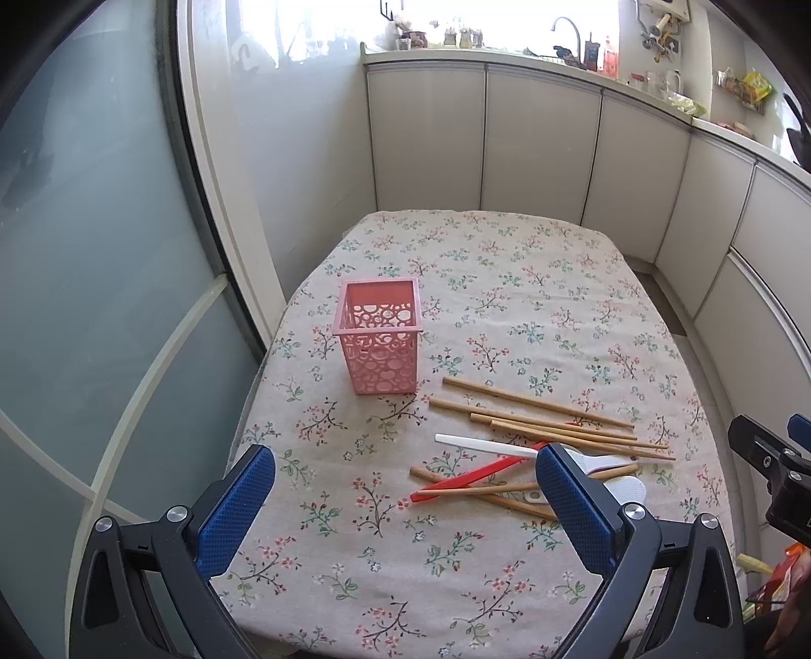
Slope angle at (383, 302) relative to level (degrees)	87
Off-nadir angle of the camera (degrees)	46
